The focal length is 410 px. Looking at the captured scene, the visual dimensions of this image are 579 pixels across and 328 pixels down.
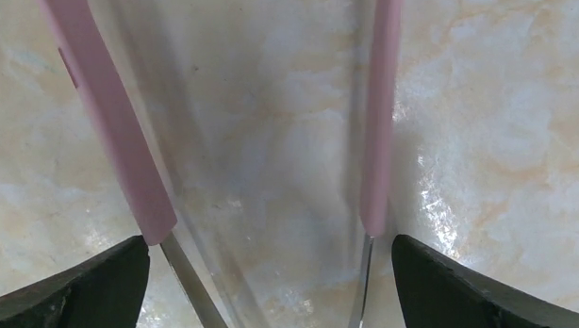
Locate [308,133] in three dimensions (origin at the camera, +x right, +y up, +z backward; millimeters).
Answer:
(7, 11, -146)

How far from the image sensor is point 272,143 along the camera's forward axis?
0.482 feet

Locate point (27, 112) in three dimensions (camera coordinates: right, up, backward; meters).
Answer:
(-0.097, 0.019, -0.149)

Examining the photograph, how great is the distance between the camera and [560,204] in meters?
0.145

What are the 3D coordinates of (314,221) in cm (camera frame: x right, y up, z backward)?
(0.9, -2.2, -15.1)

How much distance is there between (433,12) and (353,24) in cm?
2.6

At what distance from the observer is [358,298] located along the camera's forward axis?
0.156m

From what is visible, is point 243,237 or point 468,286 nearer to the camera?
point 468,286

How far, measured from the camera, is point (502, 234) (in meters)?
0.148

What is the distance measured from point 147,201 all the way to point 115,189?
0.014 meters

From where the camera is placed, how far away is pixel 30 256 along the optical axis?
0.160 meters

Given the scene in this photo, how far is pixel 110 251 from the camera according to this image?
0.396ft

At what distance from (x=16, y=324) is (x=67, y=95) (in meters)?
0.099

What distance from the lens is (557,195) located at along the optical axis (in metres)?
0.145

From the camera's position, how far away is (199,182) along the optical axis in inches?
5.93

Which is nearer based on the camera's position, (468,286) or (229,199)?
(468,286)

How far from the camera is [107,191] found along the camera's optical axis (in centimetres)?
15.3

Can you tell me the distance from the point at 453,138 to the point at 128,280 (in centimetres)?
11.8

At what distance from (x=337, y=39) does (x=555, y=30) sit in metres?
0.071

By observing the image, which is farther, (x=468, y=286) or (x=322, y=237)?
(x=322, y=237)

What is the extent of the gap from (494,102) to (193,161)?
0.107 metres
